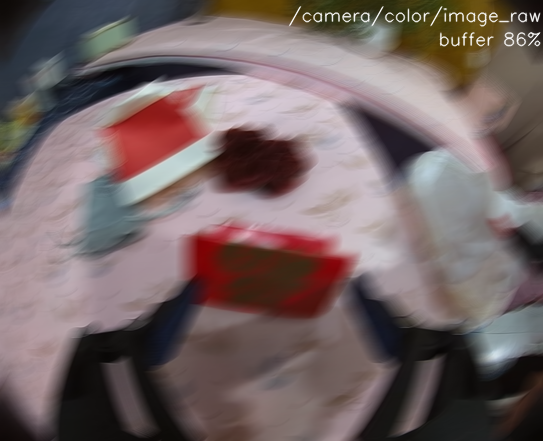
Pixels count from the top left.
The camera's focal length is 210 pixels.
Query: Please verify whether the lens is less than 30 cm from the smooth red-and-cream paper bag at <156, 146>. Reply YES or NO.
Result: YES
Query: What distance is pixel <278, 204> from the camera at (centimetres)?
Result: approximately 17.3 cm
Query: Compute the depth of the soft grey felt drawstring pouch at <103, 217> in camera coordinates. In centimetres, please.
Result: approximately 14.2 cm
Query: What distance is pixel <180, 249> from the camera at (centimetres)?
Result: approximately 14.6 cm
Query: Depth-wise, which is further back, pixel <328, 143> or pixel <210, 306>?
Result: pixel <328, 143>
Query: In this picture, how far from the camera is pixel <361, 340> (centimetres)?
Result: approximately 12.5 cm
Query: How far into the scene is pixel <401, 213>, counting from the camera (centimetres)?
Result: approximately 18.1 cm
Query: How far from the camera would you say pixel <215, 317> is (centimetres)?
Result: approximately 12.6 cm
